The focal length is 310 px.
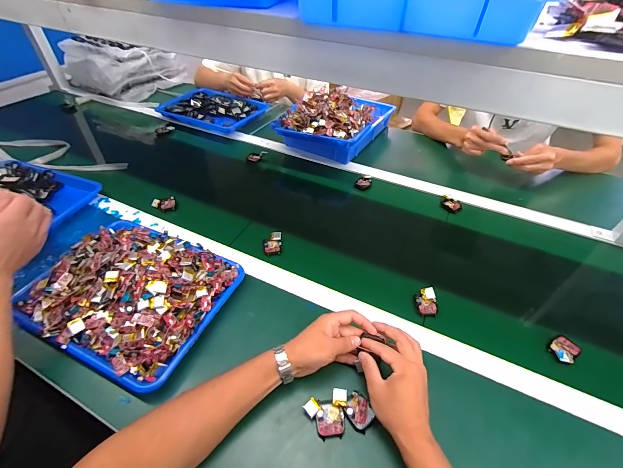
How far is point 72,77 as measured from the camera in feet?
3.92

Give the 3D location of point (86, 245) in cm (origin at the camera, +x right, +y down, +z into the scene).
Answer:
(-40.3, 2.1, 55.4)

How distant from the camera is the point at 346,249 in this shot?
1.08 meters

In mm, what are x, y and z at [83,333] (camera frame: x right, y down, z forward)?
(-343, 149, 467)

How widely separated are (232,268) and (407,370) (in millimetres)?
332

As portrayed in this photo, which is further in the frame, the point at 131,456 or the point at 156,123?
the point at 156,123

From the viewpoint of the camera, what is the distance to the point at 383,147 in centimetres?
102.1

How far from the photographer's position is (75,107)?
44.52 inches

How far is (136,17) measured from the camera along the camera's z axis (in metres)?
0.39

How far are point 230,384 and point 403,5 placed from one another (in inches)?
17.59

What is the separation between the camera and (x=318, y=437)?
0.41 meters

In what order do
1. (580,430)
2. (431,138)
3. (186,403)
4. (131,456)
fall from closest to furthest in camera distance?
(131,456) → (186,403) → (580,430) → (431,138)

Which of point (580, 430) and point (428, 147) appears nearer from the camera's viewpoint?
point (580, 430)

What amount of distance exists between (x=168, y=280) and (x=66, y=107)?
3.326ft

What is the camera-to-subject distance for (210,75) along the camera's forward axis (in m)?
1.18

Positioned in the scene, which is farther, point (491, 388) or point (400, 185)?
point (400, 185)

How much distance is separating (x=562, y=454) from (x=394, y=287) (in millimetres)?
309

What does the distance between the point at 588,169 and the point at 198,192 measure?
1.84 metres

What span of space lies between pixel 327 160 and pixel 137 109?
2.429 ft

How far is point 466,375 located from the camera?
477 mm

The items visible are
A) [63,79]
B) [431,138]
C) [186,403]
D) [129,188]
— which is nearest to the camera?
[186,403]

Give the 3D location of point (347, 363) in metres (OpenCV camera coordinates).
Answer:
(0.055, 0.197, 0.472)

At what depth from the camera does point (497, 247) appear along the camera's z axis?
3.348 ft
